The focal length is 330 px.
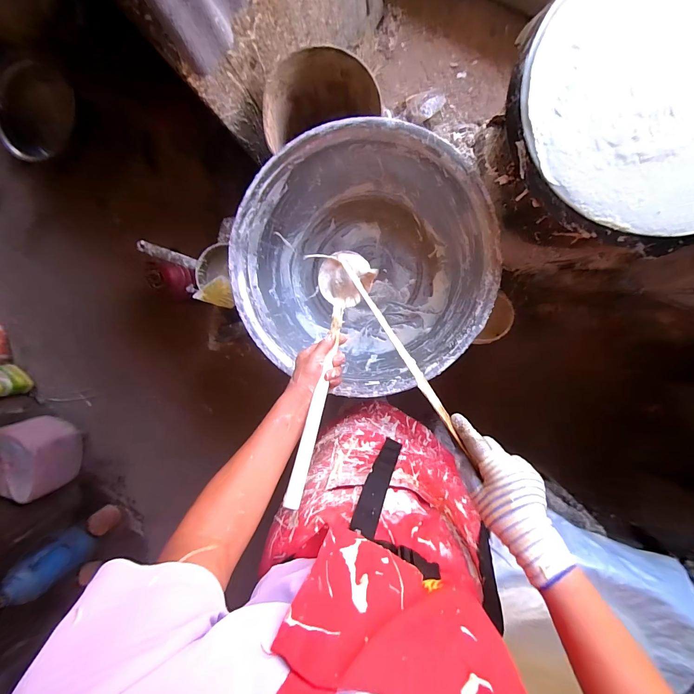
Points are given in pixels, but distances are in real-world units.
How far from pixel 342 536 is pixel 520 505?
20.3 centimetres

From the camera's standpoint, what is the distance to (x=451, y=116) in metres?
1.19

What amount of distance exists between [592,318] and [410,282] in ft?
2.88

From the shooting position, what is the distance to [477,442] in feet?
1.31

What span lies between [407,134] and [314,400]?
1.694ft

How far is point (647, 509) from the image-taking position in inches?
43.05

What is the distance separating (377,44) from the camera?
124.0 cm

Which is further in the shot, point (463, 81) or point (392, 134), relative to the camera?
point (463, 81)

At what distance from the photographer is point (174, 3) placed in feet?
1.73

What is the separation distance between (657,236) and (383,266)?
1.601 ft

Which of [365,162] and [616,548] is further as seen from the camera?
[616,548]

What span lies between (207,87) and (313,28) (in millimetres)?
438

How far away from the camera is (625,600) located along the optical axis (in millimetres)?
672

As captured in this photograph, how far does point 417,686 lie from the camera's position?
21.3cm

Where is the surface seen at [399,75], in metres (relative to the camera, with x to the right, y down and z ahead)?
(0.195, -1.010, 1.230)

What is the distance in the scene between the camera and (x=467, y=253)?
69.1cm

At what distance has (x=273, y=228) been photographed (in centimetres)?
75.1

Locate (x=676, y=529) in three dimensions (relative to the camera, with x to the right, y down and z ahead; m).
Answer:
(1.009, 0.561, 1.013)

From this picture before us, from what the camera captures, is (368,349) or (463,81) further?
(463,81)

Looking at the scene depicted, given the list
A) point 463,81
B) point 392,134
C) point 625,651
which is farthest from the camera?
point 463,81

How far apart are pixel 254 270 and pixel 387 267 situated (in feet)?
1.02

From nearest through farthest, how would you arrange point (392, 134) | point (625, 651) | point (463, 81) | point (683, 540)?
point (625, 651), point (392, 134), point (683, 540), point (463, 81)

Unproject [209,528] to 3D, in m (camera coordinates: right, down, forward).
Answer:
(-0.149, 0.198, 0.359)
